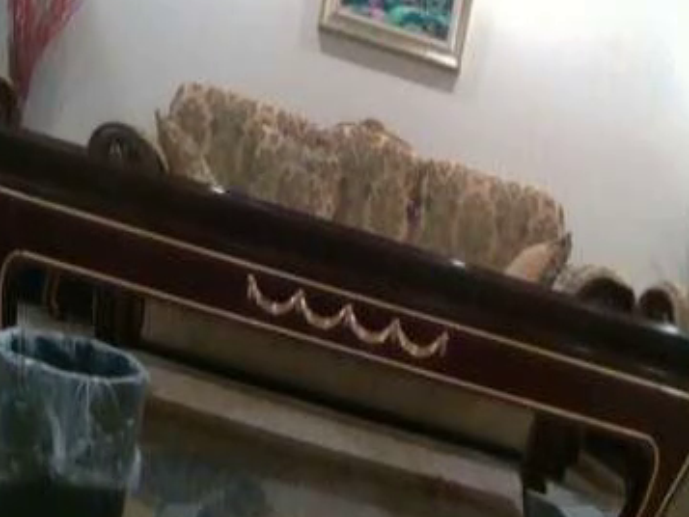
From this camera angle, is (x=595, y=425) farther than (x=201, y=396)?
No

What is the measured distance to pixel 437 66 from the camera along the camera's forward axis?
3.41 metres

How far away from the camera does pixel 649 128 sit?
11.240 feet

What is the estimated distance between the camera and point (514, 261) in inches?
112.83

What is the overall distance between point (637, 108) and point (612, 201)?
402mm

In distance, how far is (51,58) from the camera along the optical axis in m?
3.34

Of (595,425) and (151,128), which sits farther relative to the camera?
(151,128)

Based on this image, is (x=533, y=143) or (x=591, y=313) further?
(x=533, y=143)

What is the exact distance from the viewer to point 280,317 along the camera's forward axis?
1364mm

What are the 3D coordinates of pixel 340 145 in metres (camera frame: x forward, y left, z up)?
(3.130, 0.021, 0.420)

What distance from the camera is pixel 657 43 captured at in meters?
3.43

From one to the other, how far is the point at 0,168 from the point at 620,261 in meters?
3.03

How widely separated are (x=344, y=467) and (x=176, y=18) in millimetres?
2291

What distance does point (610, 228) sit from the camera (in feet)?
11.21

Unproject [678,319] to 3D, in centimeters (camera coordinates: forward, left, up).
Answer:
(218.5, -118.0, -16.2)

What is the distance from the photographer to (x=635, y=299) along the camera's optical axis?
7.929 feet

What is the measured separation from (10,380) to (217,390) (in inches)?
57.59

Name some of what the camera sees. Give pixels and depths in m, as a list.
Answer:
- bin (53, 446): 0.812 m
